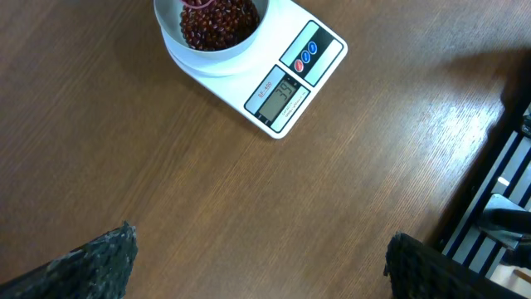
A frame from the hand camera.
How far left/right must the TCP travel to sit in line with the blue button seen at (312, 46)?
0.058 metres right or so.
How much do I need to move up or down, in my own frame, to center the gripper on the blue button seen at (312, 46)?
Go 0.040 metres up.
How much more forward travel do the fingers need to be level with the blue button seen at (312, 46)?
I'd say 0.290 metres.
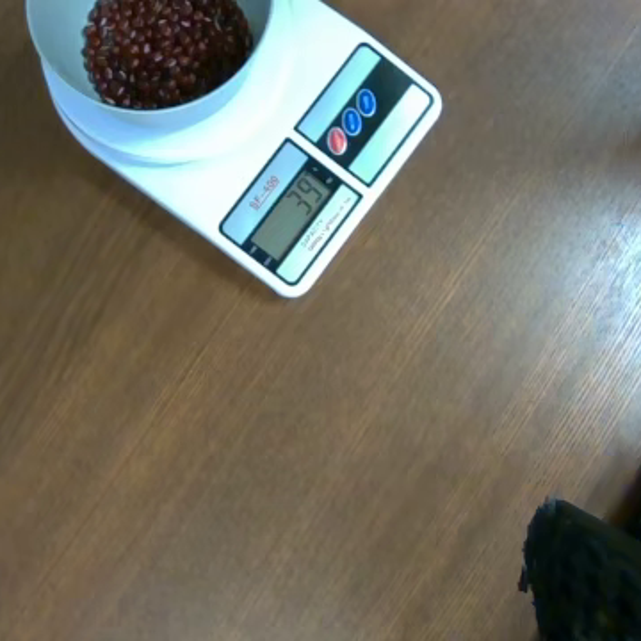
How far left/right must the TCP travel to sit in line with the bowl seen at (61, 45)?
0.107 metres left or so.
How much do I need to move up or down, in my own frame, to center the gripper on the blue button seen at (365, 98)?
Go 0.041 metres up.
How much more forward travel do the fingers need to be level with the blue button seen at (365, 98)?
I'd say 0.291 metres.
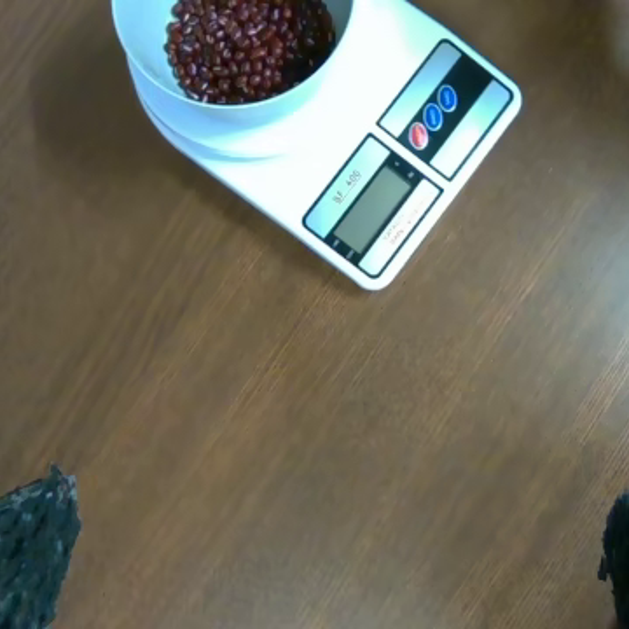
How far left/right must the TCP travel to sit in line with the blue button seen at (448, 98)?
0.058 metres right or so.
How much do I need to move up or down, in my own frame, to center the gripper on the blue button seen at (448, 98)?
Go 0.040 metres up.
How much more forward travel do the fingers need to be level with the blue button seen at (448, 98)?
I'd say 0.289 metres.
